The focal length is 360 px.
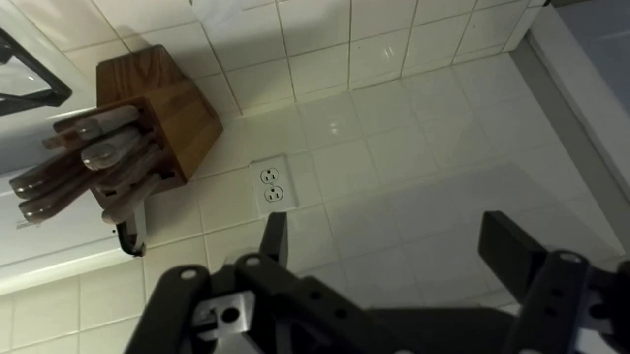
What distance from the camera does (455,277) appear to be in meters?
0.60

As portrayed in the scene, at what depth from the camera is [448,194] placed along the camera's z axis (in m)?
0.65

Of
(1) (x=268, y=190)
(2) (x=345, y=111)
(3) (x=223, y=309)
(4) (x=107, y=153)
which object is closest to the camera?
(3) (x=223, y=309)

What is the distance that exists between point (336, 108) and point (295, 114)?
0.08 metres

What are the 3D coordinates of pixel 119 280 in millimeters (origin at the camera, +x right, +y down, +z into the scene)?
(-342, 174, 622)

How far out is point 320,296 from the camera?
0.09 meters

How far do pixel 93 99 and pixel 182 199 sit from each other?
222 mm

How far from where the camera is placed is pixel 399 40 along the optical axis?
65.1 centimetres

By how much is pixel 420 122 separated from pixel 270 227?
2.063 ft

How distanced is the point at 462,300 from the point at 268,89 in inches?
19.77

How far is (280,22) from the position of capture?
551mm

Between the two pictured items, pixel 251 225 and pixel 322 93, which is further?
pixel 322 93

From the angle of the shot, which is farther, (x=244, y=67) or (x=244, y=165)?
(x=244, y=165)

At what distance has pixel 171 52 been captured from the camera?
0.55 m

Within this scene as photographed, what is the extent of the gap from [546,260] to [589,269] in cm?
1.2

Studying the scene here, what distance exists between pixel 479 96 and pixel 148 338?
770 mm

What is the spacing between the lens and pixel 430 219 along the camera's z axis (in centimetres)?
63.7

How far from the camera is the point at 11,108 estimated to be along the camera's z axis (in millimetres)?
572

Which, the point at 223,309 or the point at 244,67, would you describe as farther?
the point at 244,67

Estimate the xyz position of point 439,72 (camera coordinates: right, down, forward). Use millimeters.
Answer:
(255, -225, 757)

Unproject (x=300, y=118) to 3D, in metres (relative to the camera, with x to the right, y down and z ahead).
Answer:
(-0.034, -0.124, 0.730)

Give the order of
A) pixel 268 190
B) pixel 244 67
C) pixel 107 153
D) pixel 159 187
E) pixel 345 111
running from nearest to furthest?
pixel 107 153, pixel 159 187, pixel 244 67, pixel 268 190, pixel 345 111

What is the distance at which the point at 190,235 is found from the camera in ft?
2.12
